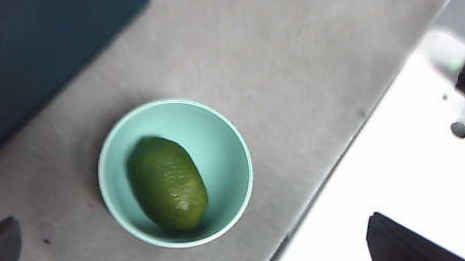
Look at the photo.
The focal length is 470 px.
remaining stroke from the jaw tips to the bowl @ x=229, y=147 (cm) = 26
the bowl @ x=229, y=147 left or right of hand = right
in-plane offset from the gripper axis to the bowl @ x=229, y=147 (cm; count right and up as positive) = 3, -9
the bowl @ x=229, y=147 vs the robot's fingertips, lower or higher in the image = higher
